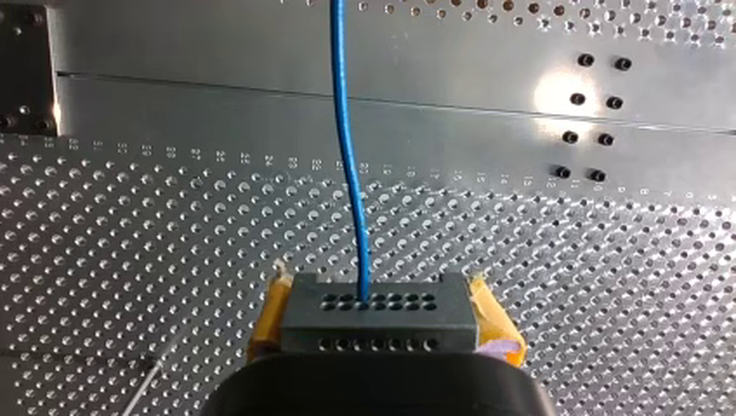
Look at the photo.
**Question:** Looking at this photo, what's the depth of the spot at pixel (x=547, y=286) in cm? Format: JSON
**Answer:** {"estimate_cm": 47.4}

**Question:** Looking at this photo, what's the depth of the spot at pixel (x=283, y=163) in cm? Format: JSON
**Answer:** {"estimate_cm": 43.7}

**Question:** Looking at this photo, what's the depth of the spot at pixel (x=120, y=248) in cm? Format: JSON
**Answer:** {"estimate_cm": 45.8}

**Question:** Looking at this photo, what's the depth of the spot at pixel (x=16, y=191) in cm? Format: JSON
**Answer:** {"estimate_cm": 44.1}

